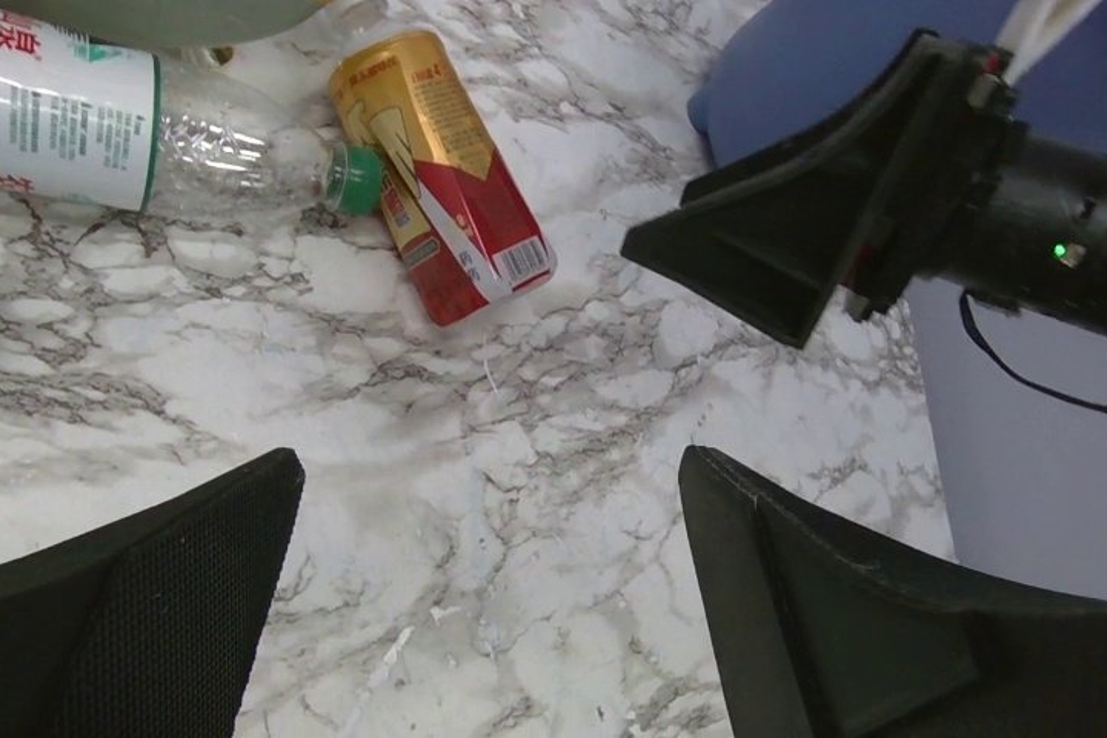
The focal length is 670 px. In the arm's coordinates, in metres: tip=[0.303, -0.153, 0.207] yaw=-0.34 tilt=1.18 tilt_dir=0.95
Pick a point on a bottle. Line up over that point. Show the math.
Bottle: pixel (9, 106)
Spot straight below the gripper: (259, 493)
Error right in the picture ≈ -0.108 m
Error up in the picture ≈ 0.125 m
Picture right, in the arm's axes = (cos(yaw), sin(yaw)) = (cos(-0.34), sin(-0.34)) = (0.943, -0.333)
Picture up, in the arm's axes = (-sin(yaw), cos(yaw)) = (0.333, 0.943)
Move = error right × picture right + error up × picture up = -0.108 × (0.943, -0.333) + 0.125 × (0.333, 0.943) = (-0.060, 0.154) m
Goal = tip + move = (0.303, -0.153) + (-0.060, 0.154) = (0.243, 0.001) m
Length of the move = √((-0.060)² + 0.154²) = 0.165 m
Lined up before the move (within 0.02 m)? 0.165 ≥ 0.02, so no
